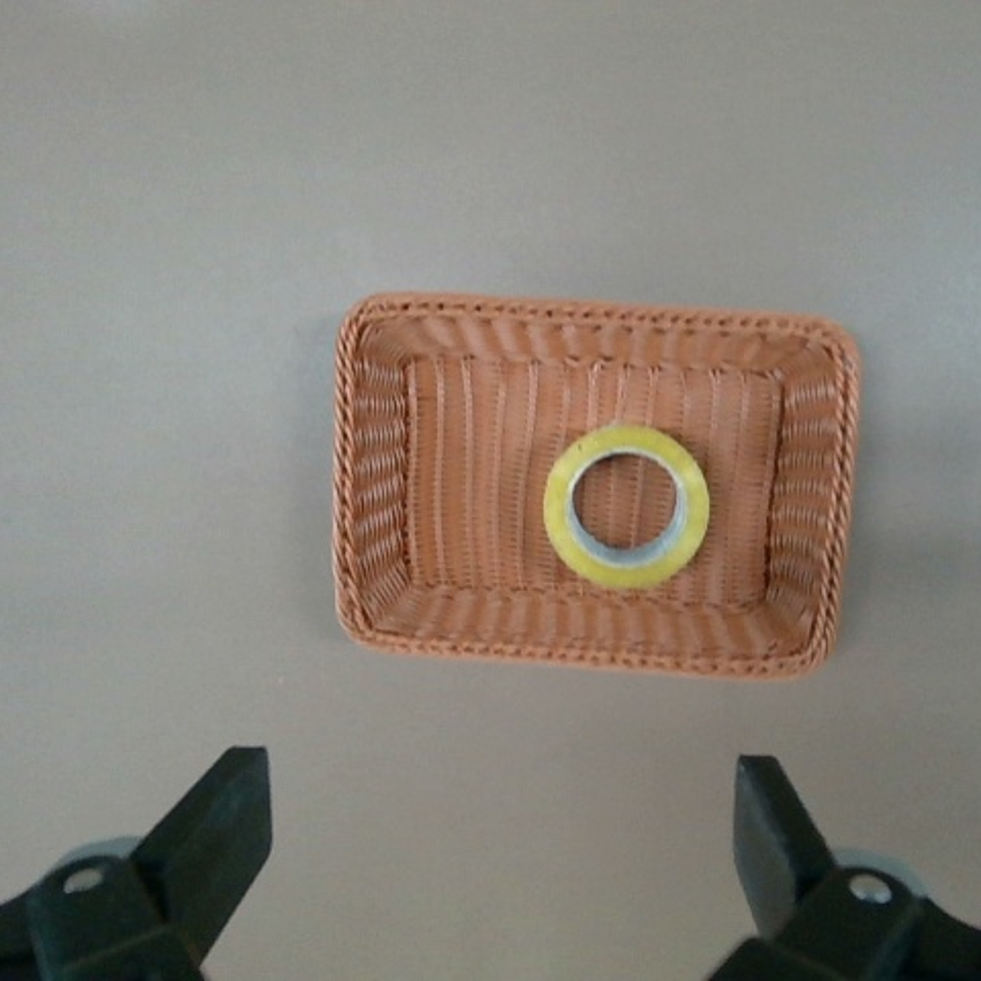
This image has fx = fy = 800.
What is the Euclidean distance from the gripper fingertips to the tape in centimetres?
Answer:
38.5 cm.
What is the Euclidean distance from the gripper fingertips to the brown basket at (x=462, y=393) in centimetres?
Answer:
44.6 cm.
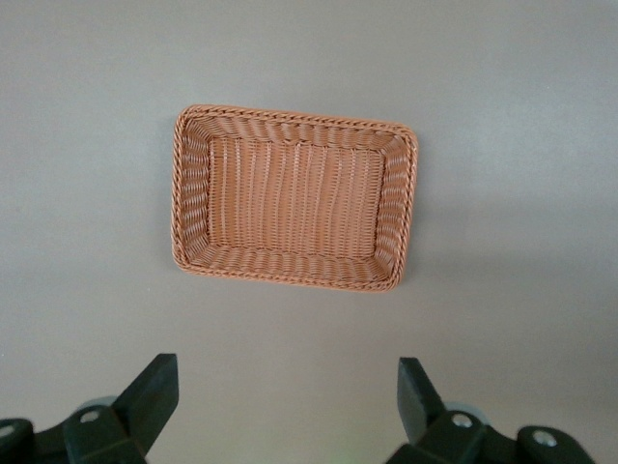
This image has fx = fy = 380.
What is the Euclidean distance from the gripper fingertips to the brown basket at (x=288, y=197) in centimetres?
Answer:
44.8 cm.
